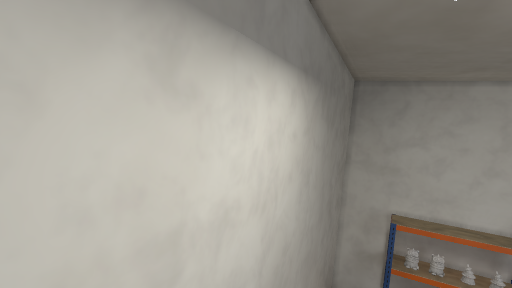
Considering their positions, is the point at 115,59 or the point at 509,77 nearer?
the point at 115,59

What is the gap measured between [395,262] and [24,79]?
2643 mm

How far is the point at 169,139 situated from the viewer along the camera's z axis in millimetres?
561

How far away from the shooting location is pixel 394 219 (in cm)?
230.1

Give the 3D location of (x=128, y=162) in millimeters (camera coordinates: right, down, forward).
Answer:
(-222, 32, 479)

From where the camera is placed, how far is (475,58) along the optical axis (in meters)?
1.74

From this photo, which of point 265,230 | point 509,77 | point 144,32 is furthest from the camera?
point 509,77

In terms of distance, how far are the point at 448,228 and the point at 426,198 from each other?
11.12 inches

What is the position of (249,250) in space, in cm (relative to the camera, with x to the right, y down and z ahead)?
(-2.3, 36.9, 95.4)

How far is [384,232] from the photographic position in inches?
99.33

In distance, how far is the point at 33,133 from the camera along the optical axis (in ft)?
1.15

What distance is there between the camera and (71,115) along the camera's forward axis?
1.272ft

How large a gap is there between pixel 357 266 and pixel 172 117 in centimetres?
264.8

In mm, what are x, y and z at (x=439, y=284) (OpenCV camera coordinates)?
(1344, 1029, 2019)

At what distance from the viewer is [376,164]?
2.56 metres

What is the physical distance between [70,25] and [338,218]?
2.68 m

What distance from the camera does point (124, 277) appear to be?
0.50 metres

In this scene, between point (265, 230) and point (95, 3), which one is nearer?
point (95, 3)

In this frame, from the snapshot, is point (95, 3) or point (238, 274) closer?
point (95, 3)

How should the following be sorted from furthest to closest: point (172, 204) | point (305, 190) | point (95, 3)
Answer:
point (305, 190)
point (172, 204)
point (95, 3)

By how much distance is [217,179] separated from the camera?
28.81 inches

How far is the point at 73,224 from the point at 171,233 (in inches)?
8.70

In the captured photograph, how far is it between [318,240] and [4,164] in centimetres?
190.7
